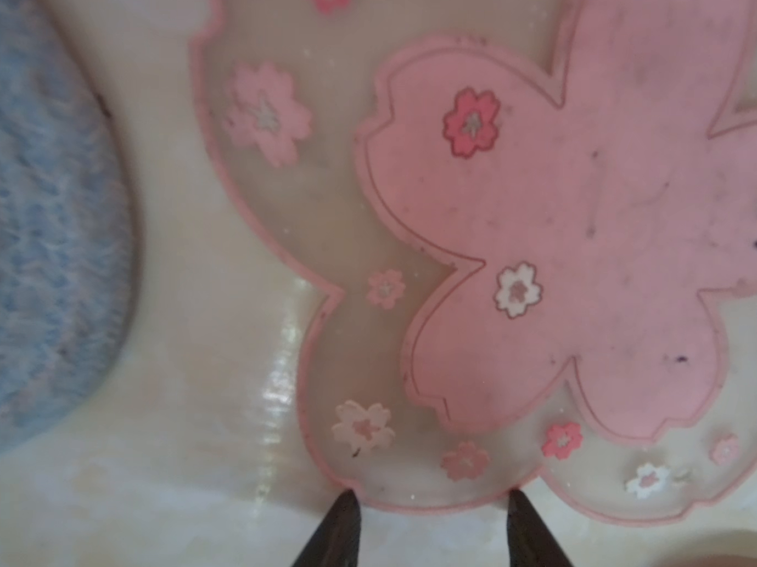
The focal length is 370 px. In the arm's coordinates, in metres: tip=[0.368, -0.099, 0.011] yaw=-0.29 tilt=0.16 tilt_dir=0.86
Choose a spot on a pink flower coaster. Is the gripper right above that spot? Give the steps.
Pink flower coaster: at (570, 248)
Spot straight below the gripper: (430, 501)
Gap right in the picture ≈ 0.030 m
Gap up in the picture ≈ 0.063 m
Picture right, in the arm's axes = (cos(yaw), sin(yaw)) = (cos(-0.29), sin(-0.29)) = (0.958, -0.286)
Picture up, in the arm's axes = (-sin(yaw), cos(yaw)) = (0.286, 0.958)
Move = gap right · picture right + gap up · picture up = 0.030 · (0.958, -0.286) + 0.063 · (0.286, 0.958) = (0.047, 0.052) m
Target = tip + move = (0.368, -0.099) + (0.047, 0.052) = (0.415, -0.047) m
Distance to move = √(0.047² + 0.052²) = 0.070 m
Lined up (within 0.02 m)? 0.070 ≥ 0.02, so no
